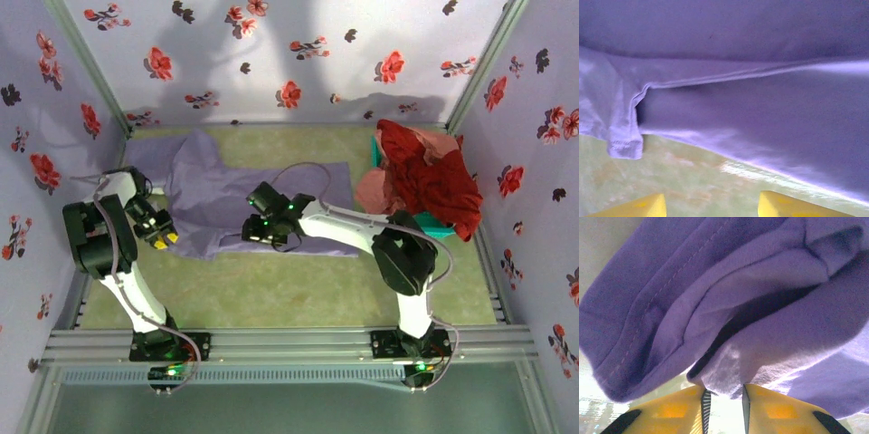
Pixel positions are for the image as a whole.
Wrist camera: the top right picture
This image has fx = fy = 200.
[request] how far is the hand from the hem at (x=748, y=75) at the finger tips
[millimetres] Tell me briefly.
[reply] The hem at (x=748, y=75) sits 95 mm from the gripper's fingertips.
